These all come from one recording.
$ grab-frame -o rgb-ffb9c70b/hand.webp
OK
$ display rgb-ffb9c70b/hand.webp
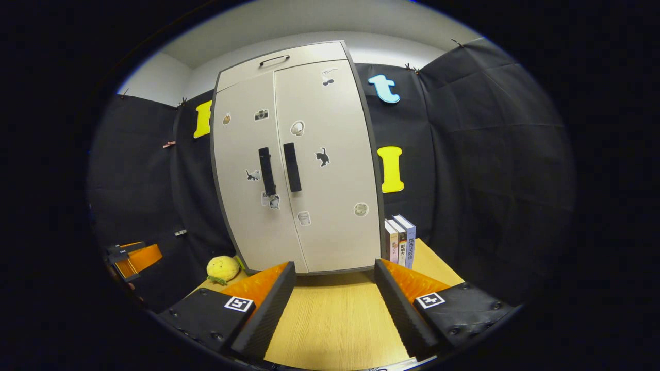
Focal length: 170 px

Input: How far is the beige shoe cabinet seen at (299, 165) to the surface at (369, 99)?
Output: roughly 76.1 cm
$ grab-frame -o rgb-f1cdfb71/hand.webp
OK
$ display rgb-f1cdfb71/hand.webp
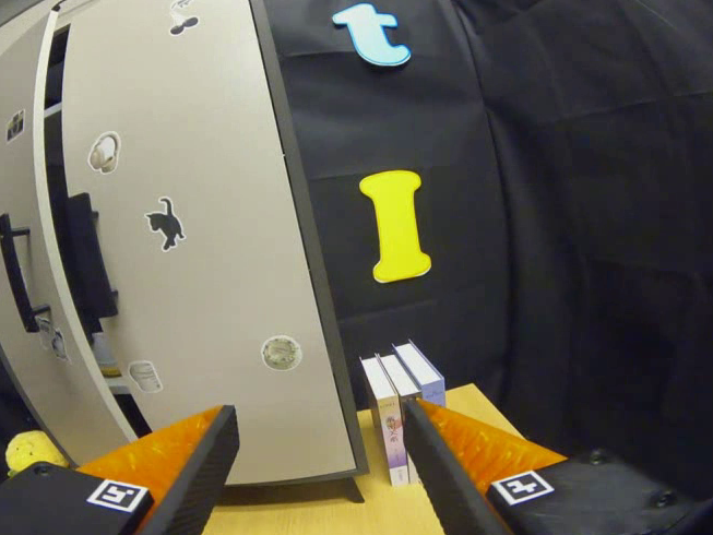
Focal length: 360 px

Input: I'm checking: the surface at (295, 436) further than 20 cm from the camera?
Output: yes
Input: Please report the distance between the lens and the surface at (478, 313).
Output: roughly 91.9 cm
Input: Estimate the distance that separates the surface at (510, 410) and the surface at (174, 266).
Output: roughly 109.7 cm
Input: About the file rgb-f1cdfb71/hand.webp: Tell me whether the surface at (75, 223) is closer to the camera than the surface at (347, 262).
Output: yes
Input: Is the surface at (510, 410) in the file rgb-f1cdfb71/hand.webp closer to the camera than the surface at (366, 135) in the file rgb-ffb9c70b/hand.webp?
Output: no
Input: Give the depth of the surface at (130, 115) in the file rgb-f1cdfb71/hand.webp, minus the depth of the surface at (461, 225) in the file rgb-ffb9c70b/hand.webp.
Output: -45.8 cm
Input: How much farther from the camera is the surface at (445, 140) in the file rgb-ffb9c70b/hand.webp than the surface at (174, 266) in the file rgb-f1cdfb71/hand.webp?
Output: 47.6 cm
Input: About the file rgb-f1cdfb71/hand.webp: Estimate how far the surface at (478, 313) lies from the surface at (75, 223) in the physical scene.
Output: roughly 92.3 cm
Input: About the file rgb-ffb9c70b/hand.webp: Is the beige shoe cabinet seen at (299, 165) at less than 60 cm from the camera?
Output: yes
